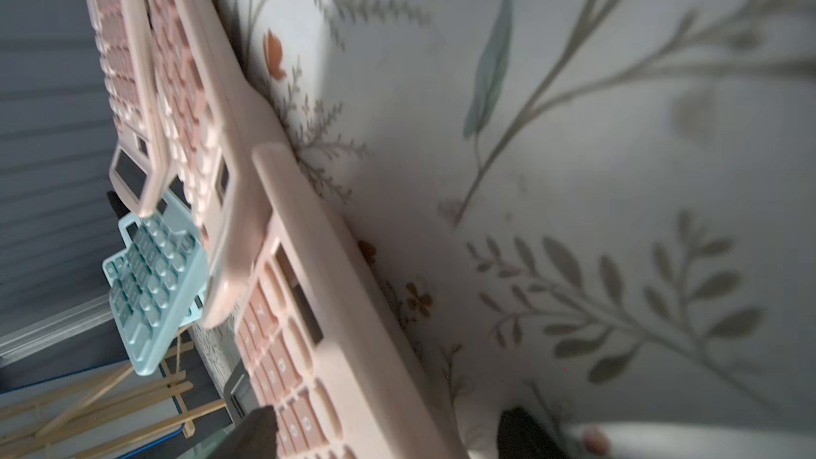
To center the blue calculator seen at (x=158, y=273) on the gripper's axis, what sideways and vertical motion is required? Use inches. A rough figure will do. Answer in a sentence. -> The in-plane displacement from the gripper axis to the blue calculator seen at (x=158, y=273) amounts to 7 inches to the left and 2 inches down.
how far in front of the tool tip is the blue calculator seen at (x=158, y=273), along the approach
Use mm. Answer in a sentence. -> Depth-wise, along the approach, the blue calculator seen at (x=158, y=273) lies in front of the fingers by 154 millimetres.
